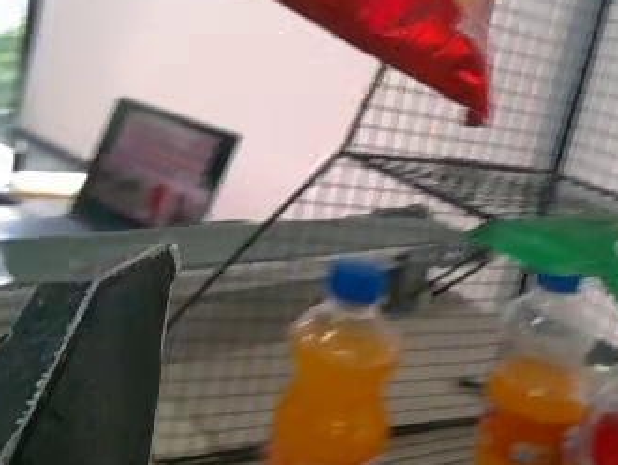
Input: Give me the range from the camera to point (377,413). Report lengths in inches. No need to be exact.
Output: 14 inches.
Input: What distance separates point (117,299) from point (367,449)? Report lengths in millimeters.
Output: 299 millimeters.
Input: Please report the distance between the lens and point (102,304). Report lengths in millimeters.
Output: 80 millimeters.
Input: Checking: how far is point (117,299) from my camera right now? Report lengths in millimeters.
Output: 84 millimeters.
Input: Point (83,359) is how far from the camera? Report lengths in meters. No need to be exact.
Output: 0.07 meters.
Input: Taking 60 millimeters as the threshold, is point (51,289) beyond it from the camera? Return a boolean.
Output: True
